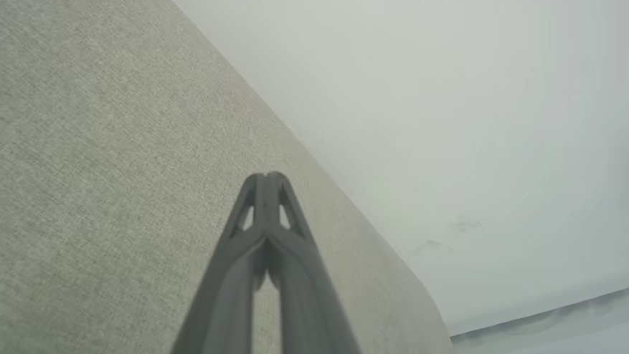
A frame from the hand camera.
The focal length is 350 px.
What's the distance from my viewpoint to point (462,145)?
roughly 0.741 metres
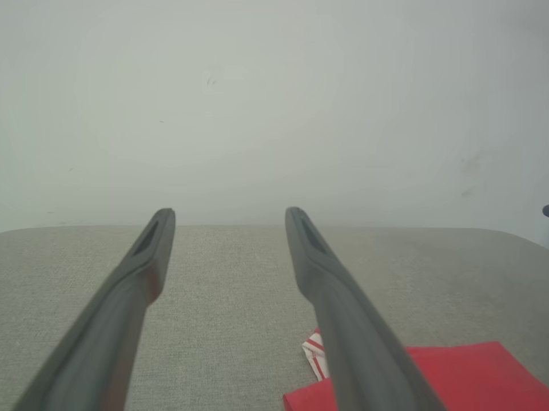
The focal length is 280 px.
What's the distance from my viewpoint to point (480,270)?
roughly 0.473 metres
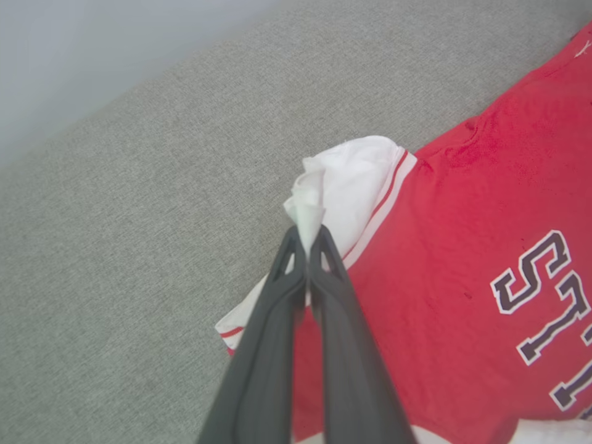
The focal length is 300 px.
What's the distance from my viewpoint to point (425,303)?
roughly 0.185 metres
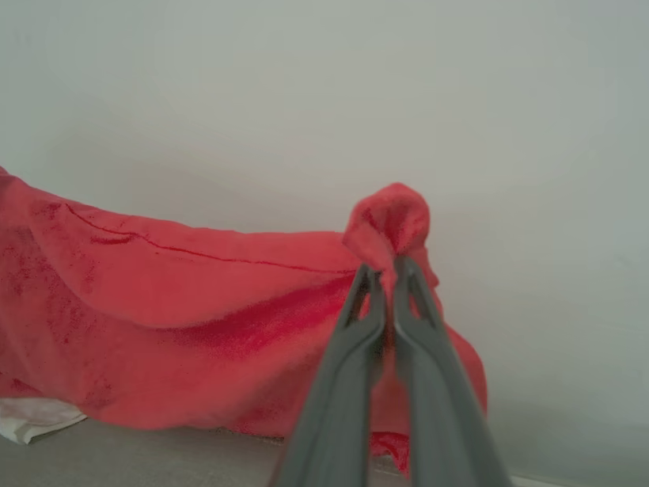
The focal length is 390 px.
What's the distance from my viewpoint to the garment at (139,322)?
roughly 0.190 metres
